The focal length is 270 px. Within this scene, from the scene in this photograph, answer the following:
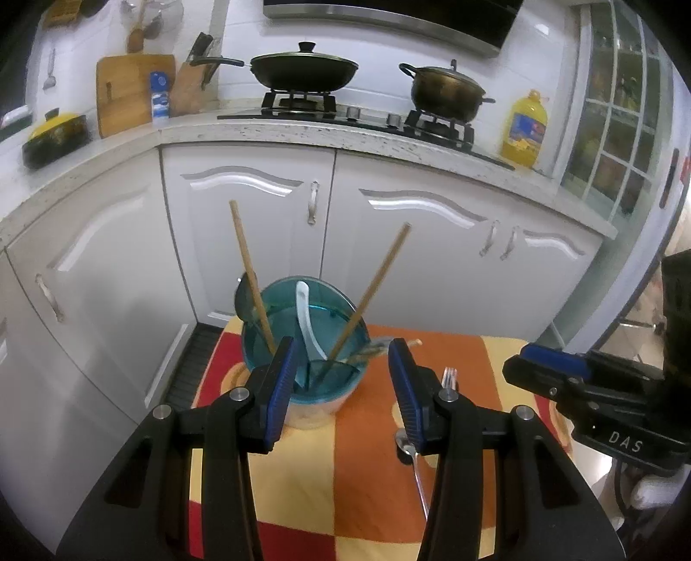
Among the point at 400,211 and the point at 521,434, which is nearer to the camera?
the point at 521,434

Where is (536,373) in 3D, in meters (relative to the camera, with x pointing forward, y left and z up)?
(0.119, -0.113, -0.053)

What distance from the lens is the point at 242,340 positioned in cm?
22.5

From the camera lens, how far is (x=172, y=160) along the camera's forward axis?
522 mm

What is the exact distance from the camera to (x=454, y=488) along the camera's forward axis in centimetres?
4.3

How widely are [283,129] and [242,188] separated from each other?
7.18 inches

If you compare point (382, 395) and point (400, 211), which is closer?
point (382, 395)

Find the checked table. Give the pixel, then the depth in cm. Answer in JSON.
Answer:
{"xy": [302, 496], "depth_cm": 22.0}

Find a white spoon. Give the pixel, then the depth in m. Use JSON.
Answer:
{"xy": [305, 311], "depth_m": 0.274}

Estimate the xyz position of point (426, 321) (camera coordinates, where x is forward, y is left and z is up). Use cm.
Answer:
(82.0, -27.0, -12.3)

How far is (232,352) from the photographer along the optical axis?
1.163 feet

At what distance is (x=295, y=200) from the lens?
0.593 metres

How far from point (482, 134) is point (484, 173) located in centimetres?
64.7

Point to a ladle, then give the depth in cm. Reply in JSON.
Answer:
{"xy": [244, 302], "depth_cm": 21.5}

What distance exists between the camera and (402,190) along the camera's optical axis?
0.561 m

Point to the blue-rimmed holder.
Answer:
(302, 345)

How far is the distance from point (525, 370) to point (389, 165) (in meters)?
0.502

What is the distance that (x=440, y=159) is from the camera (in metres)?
0.484

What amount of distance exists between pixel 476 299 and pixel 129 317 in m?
0.978

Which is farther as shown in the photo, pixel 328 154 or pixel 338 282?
pixel 338 282

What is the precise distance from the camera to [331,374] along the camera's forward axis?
0.794 ft
